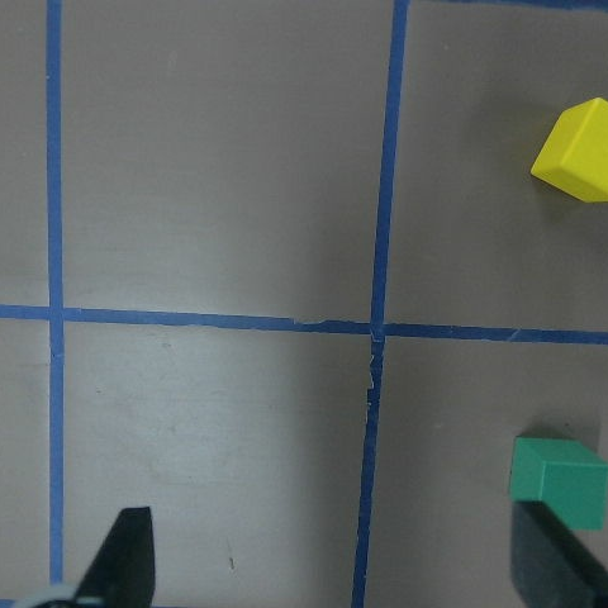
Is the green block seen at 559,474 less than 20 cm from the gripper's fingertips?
No
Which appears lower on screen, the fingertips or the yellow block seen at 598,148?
The fingertips
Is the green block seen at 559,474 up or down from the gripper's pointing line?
Down
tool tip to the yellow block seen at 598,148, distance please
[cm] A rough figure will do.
33 cm
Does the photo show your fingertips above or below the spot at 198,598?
Above
